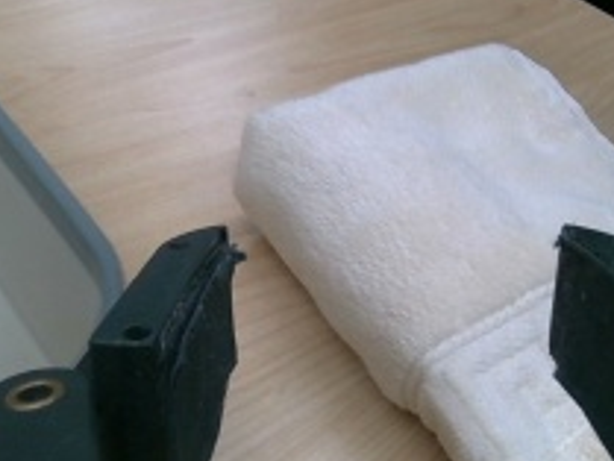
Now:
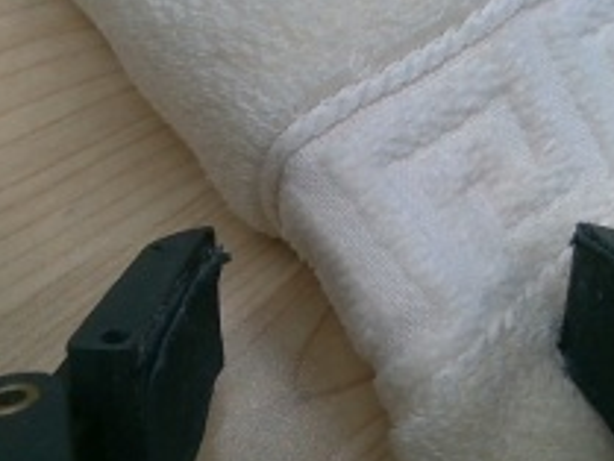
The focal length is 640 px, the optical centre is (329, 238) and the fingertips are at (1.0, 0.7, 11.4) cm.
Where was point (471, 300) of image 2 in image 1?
[521, 449]
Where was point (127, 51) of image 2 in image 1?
[325, 303]
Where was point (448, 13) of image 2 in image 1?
[506, 298]
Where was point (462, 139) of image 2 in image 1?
[514, 363]
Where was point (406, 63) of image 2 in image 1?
[484, 323]
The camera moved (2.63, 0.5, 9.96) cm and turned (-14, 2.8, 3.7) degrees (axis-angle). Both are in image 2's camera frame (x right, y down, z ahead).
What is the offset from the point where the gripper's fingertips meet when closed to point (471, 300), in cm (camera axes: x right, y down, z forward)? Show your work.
Match in image 1: (521, 449)
Lens distortion: too large to triangulate
Depth by eye ~ 9.1 cm
Right of the camera = (x - centre x) * depth / focal length = (471 - 329) * 9.1 / 640 = 2.0 cm
Down from the camera = (y - centre y) * depth / focal length = (300 - 238) * 9.1 / 640 = 0.9 cm
Offset = (right, down, depth) - fingertips = (2.0, 0.9, 9.1) - (1.0, 0.7, 11.4) = (1.0, 0.2, -2.3) cm
Would the fingertips close on that exact spot? yes
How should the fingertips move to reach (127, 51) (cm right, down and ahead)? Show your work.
Match in image 1: (325, 303)
Lens distortion: small
Without the rotation = (325, 303) rotated by (14, -2.8, -3.7) degrees = (293, 147)
Disparity in x = 293 - 127 = 166 px
Pixels from centre = 293 - 329 = -36 px
Depth = (focal length * move right - pixels from centre * move ahead) / disparity = (640 * 2.63 - (-36) * 9.96) / 166 = (1683.2 - (-358.56)) / 166 = 2041.76 / 166 = 12.3 cm
Right of the camera = (x - centre x) * depth / focal length = (127 - 329) * 12.3 / 640 = -3.9 cm
Down from the camera = (y - centre y) * depth / focal length = (51 - 238) * 12.3 / 640 = -3.6 cm
Offset = (right, down, depth) - fingertips = (-3.9, -3.6, 12.3) - (1.0, 0.7, 11.4) = (-4.9, -4.3, 0.9) cm
Would the fingertips close on that exact spot? no
